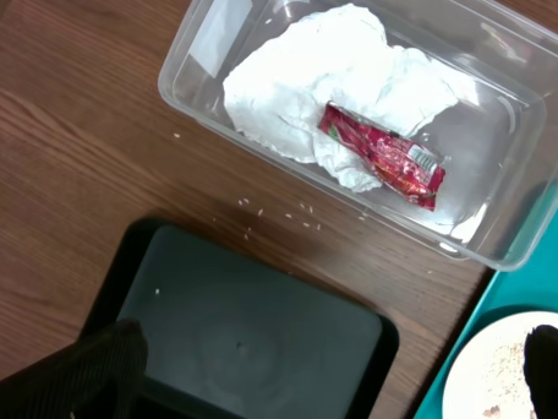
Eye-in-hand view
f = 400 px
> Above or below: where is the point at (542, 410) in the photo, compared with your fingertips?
below
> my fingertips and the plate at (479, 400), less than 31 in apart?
yes
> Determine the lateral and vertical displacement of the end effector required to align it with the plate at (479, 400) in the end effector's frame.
right 5.5 in / down 11.0 in
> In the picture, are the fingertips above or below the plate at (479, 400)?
above
